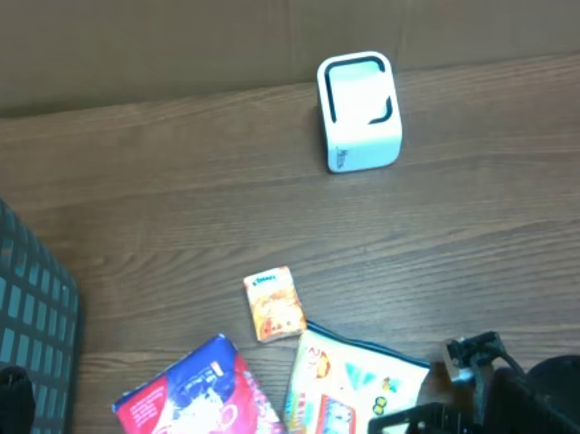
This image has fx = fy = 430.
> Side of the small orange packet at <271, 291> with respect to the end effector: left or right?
right
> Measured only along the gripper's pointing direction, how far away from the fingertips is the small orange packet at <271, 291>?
about 330 mm
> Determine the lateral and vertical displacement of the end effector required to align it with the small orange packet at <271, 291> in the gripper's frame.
22 mm to the right; 187 mm down
